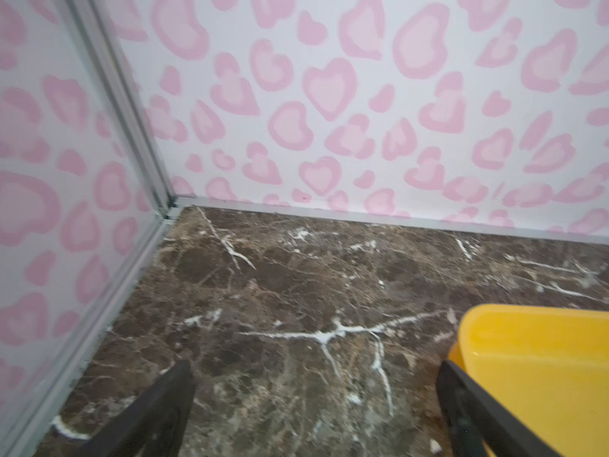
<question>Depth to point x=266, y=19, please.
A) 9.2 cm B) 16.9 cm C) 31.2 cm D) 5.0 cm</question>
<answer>C)</answer>
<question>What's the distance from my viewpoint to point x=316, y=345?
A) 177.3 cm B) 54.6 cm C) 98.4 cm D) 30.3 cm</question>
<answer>D)</answer>
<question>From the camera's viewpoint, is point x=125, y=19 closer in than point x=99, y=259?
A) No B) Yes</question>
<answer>B)</answer>
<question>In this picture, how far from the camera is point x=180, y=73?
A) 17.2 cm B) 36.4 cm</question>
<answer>B)</answer>
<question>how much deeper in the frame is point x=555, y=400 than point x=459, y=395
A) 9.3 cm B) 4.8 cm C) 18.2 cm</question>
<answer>C)</answer>
